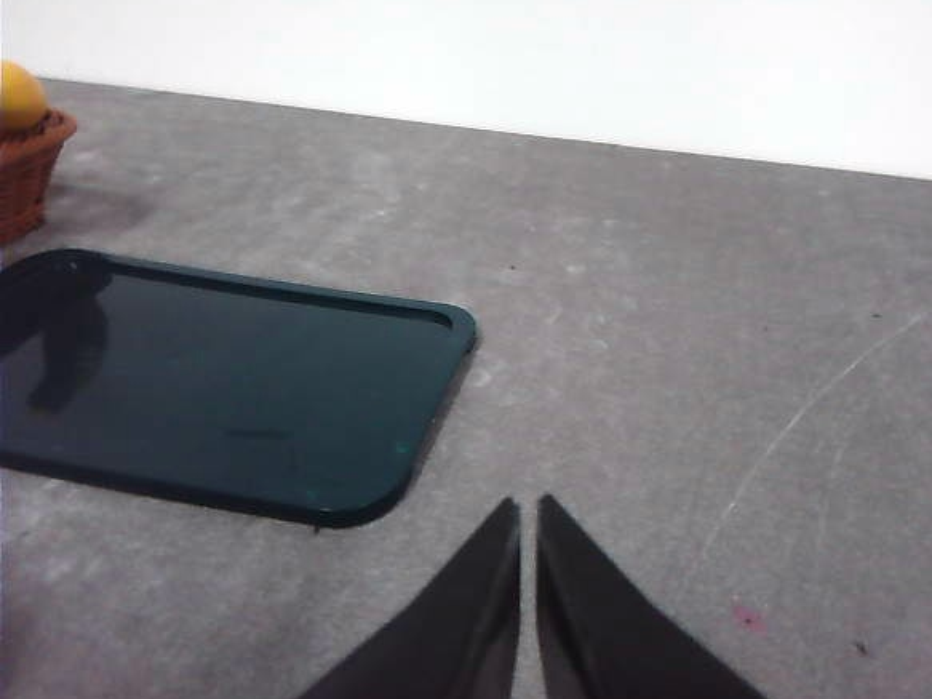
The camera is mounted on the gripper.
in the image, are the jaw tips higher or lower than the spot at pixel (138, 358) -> In the image, the jaw tips appear lower than the spot at pixel (138, 358).
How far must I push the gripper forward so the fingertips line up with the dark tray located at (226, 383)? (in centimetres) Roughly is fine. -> Roughly 20 cm ahead of the tips.
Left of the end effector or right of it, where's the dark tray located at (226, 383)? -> That's left.
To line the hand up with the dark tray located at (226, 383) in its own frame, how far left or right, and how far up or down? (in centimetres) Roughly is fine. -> Go 14 cm left and 6 cm down.
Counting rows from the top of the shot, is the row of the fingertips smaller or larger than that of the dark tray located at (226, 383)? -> The row number is larger for the fingertips.
